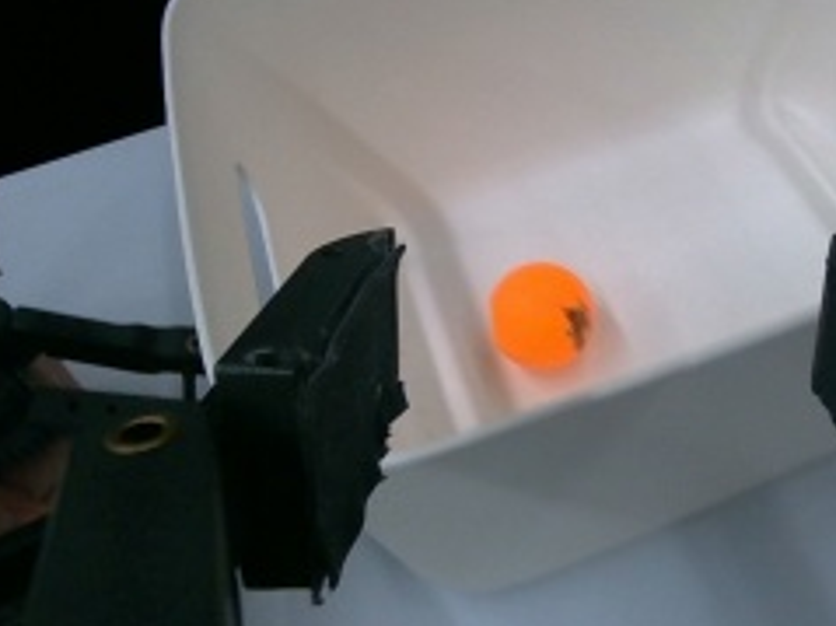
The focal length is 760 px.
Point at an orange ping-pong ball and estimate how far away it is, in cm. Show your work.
Position in the image: (543, 306)
Endpoints: (542, 264), (542, 368)
Apparent span = 368 - 264 = 104 px
Real span ≈ 4.0 cm
Distance from the camera = focal length * real span / apparent span = 760 * 4.0 / 104 = 29.2 cm
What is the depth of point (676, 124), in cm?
36.2
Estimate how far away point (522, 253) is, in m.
0.334
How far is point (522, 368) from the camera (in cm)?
30.4
